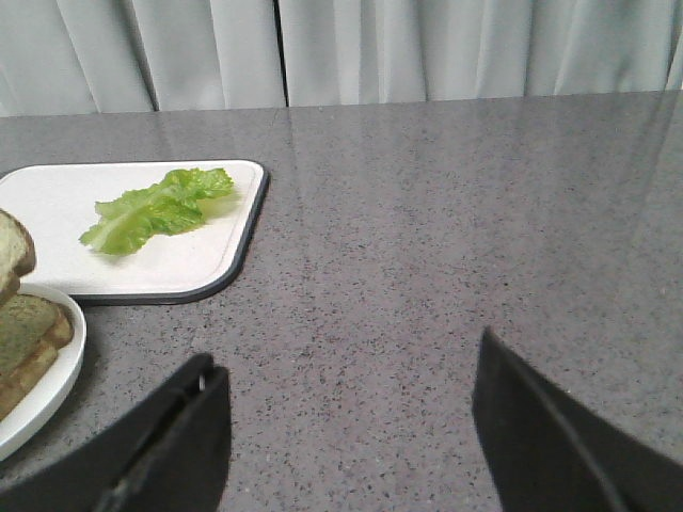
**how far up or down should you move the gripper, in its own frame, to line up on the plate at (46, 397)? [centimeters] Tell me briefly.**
It's 14.0 cm down in the gripper's frame.

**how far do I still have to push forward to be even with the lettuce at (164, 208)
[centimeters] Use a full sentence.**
The axial distance from the jaws to the lettuce at (164, 208) is 37.9 cm.

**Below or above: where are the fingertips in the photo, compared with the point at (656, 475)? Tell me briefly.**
The fingertips appear above the point at (656, 475) in the photo.

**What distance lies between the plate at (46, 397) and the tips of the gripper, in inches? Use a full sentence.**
From the end effector fingertips to the plate at (46, 397) it is 11.8 in.

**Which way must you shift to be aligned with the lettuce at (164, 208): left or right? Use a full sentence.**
Compared with the jaws, the lettuce at (164, 208) is off to the left.

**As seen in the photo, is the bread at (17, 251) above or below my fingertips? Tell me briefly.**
The bread at (17, 251) appears above the fingertips in the photo.

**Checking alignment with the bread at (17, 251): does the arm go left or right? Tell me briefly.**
Measured against the claw, the bread at (17, 251) lies left.

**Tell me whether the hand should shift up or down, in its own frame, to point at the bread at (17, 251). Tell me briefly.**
You'd move down.

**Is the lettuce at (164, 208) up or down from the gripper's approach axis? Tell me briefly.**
The gripper should go down.

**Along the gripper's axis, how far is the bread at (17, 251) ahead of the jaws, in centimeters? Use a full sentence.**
The approach-axis offset between the TCP and the bread at (17, 251) is 21.7 cm.

